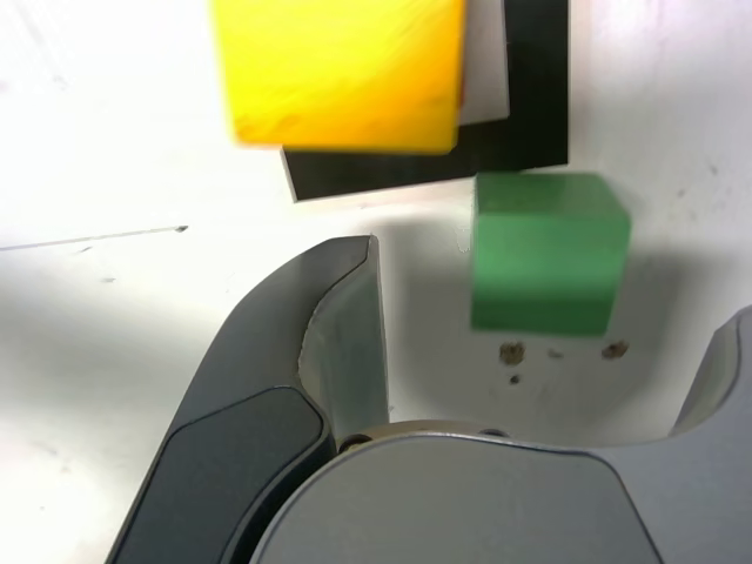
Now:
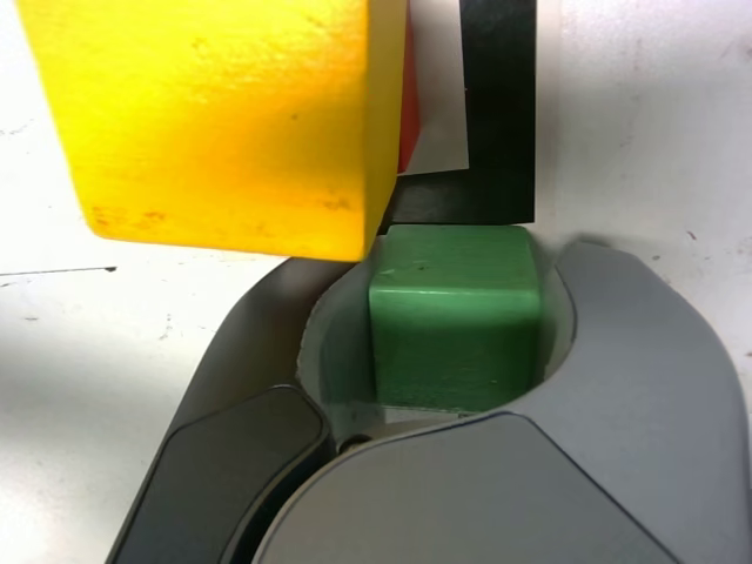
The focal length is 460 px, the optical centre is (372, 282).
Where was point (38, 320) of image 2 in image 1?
[113, 281]
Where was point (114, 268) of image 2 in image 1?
[185, 227]
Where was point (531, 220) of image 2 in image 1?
[565, 163]
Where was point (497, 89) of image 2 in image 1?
[534, 44]
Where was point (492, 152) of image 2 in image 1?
[530, 101]
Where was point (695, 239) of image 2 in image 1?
[716, 173]
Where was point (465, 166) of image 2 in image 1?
[506, 114]
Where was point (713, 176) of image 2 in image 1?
[732, 113]
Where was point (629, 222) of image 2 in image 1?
[654, 161]
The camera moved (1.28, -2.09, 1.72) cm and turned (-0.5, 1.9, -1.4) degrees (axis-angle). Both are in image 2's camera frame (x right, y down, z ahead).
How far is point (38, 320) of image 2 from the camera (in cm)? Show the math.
In image 1: (113, 281)
Lens distortion: small
With the camera's turn undone = (113, 281) rotated by (0.5, -1.9, 1.4) degrees = (93, 270)
Disparity in x = 93 − 38 = 55 px
Pixels from centre = 93 − 372 = -279 px
Depth = (focal length × move right − pixels from centre × move ahead) ÷ disparity = (460 × 1.28 − (-279) × 1.72) ÷ 55 = (588.8 − (-479.88)) ÷ 55 = 1068.68 ÷ 55 = 19.4 cm
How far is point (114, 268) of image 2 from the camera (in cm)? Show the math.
In image 1: (185, 227)
Lens distortion: small
With the camera's turn undone = (185, 227) rotated by (0.5, -1.9, 1.4) degrees = (168, 217)
Disparity in x = 168 − 114 = 54 px
Pixels from centre = 168 − 372 = -204 px
Depth = (focal length × move right − pixels from centre × move ahead) ÷ disparity = (460 × 1.28 − (-204) × 1.72) ÷ 54 = (588.8 − (-350.88)) ÷ 54 = 939.68 ÷ 54 = 17.4 cm
